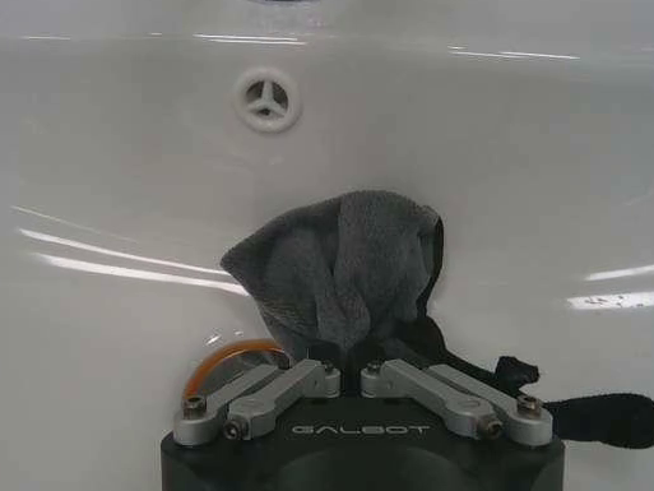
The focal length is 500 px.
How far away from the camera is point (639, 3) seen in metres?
0.21

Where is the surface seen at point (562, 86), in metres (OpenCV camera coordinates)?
(0.089, -0.060, 0.185)

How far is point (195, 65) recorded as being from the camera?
19.8 centimetres

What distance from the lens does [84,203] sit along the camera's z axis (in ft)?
0.76

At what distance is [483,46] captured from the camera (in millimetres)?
190

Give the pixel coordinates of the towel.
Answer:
(346, 268)

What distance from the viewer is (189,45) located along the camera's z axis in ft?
0.64

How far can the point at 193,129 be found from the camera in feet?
0.69

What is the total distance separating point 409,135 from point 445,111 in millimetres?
17

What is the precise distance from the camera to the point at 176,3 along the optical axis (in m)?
0.21

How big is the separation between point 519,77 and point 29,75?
0.658ft

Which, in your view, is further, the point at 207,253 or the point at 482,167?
the point at 207,253

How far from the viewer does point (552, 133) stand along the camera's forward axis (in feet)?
0.63

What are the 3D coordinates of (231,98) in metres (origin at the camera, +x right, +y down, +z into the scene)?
(-0.039, -0.061, 0.201)

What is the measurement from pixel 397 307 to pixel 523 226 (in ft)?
0.21

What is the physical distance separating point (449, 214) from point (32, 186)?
19.3 cm

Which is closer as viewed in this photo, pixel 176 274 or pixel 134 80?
pixel 134 80
